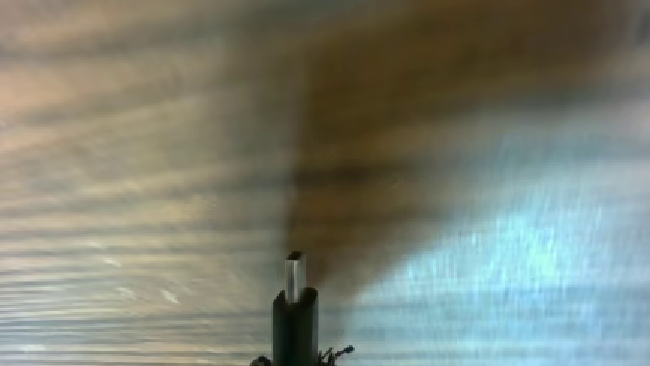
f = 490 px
* **real distance the surface at (161, 3) to the surface at (321, 320) (inches):** 2.9
* **lens-to-surface at (394, 162) distance (inches):** 3.5
* **more distant of the surface at (59, 26) / the surface at (321, 320):** surface at (321, 320)
* **the surface at (204, 33) depth estimate (inches):** 3.3
* **measured depth of the surface at (161, 3) (inches):** 3.3
